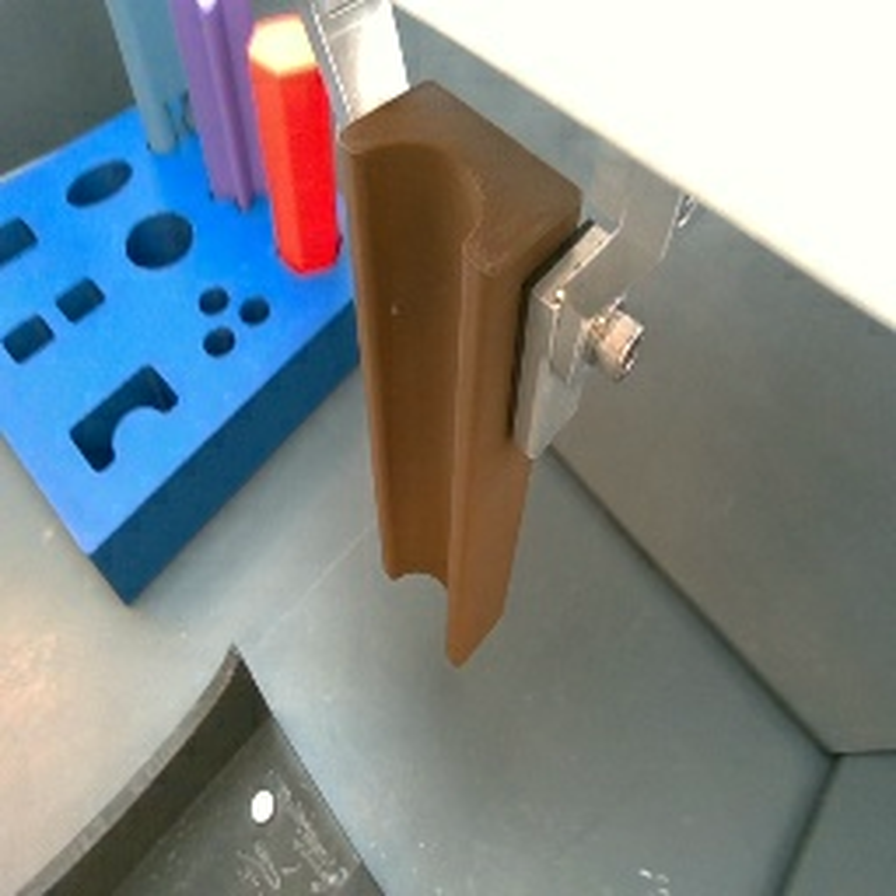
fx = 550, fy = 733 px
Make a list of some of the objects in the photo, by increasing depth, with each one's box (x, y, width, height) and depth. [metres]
- black tray: [24, 651, 358, 245]; 0.258 m
- purple peg: [172, 0, 94, 206]; 0.302 m
- blue peg board: [0, 108, 357, 494]; 0.317 m

